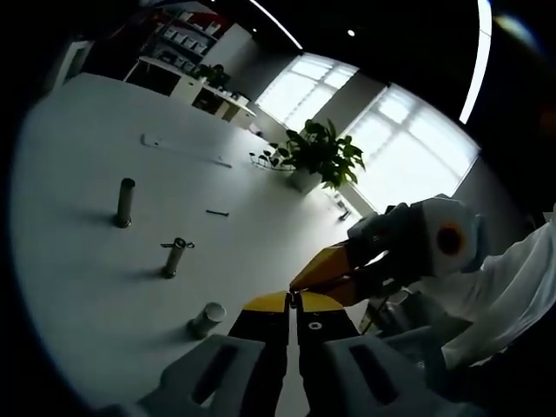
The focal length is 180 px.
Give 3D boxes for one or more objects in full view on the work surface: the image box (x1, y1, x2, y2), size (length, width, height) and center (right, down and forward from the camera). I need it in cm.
metal cylinder: [162, 238, 186, 279], [1.5, 0.9, 6.4], [-11.8, 5.8, 17.7] cm

